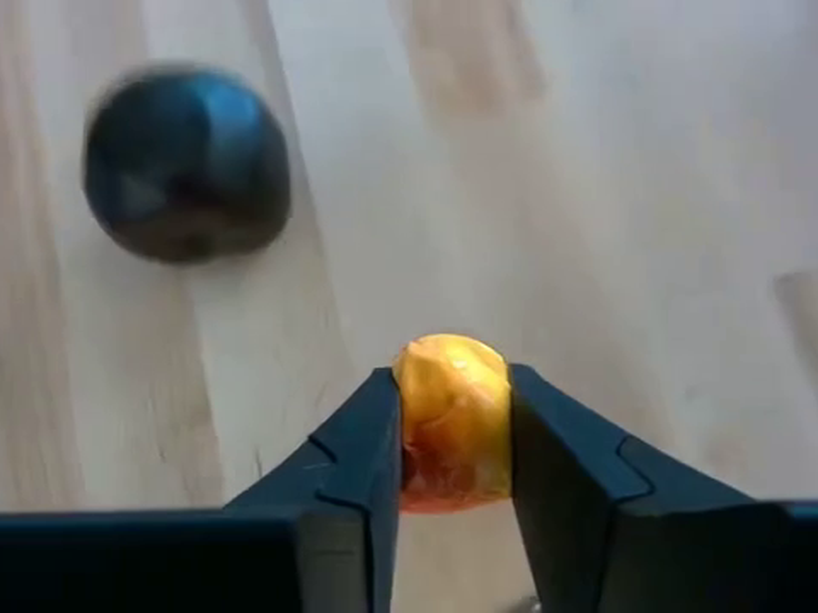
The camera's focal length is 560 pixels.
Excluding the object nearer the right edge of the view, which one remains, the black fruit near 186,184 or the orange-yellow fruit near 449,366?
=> the black fruit
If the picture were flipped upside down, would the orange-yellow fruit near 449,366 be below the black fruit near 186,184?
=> no
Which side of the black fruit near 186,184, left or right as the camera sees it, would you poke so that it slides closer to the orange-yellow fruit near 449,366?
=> left
